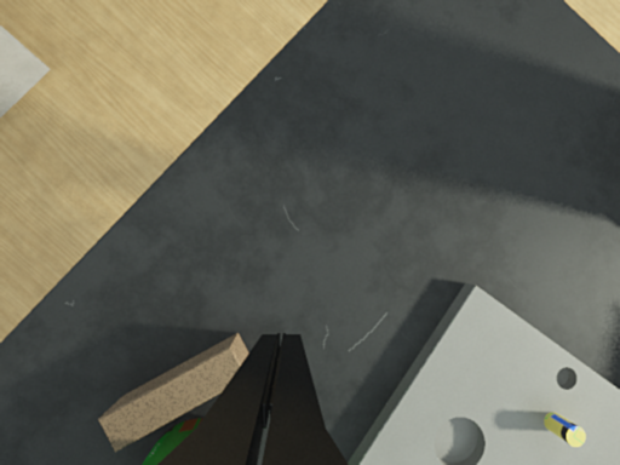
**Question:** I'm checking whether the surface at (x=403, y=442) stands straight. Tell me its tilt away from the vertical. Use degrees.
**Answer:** 90

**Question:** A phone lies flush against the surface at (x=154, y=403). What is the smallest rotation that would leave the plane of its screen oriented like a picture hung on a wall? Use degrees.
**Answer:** 90

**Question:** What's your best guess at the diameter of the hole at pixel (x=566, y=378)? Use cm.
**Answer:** 1.3

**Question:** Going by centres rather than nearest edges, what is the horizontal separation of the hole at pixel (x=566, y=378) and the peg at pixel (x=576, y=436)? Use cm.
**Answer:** 2.5

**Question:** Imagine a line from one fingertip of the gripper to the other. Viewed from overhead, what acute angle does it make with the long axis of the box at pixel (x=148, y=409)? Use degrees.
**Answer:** 28

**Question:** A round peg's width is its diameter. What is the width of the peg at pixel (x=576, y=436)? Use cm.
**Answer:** 1.0

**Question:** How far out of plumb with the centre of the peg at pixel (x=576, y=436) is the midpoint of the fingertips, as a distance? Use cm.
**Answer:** 16.3

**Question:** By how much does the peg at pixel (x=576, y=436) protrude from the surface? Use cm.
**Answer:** 1.5

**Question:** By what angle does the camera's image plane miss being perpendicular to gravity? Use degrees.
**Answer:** 5

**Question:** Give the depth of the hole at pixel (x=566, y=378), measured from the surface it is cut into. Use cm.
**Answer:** 0.6

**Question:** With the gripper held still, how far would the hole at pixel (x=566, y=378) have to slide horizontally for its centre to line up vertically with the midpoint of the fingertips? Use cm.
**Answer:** 16.5

